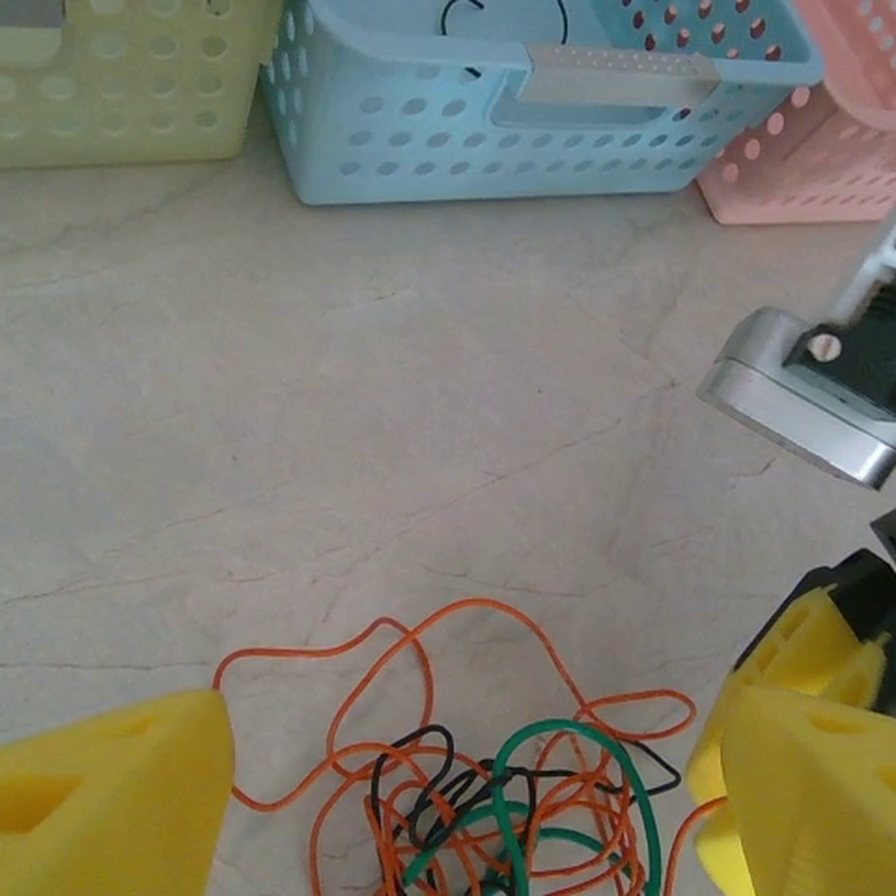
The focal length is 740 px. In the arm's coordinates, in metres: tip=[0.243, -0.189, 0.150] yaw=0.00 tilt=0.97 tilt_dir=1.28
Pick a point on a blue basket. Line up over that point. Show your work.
Blue basket: at (392, 111)
Where the gripper would land: (292, 774)
Error right in the picture ≈ 0.002 m
Error up in the picture ≈ 0.192 m
Picture right, in the arm's axes = (cos(yaw), sin(yaw)) = (cos(0.00), sin(0.00)) = (1.000, 0.000)
Picture up, in the arm's axes = (-sin(yaw), cos(yaw)) = (0.000, 1.000)
Move = error right * picture right + error up * picture up = 0.002 * (1.000, 0.000) + 0.192 * (0.000, 1.000) = (0.002, 0.192) m
New position = tip + move = (0.243, -0.189) + (0.002, 0.192) = (0.245, 0.003) m
Length of the move = sqrt(0.002^2 + 0.192^2) = 0.192 m
Lined up already (within 0.02 m)? 0.192 >= 0.02, so no
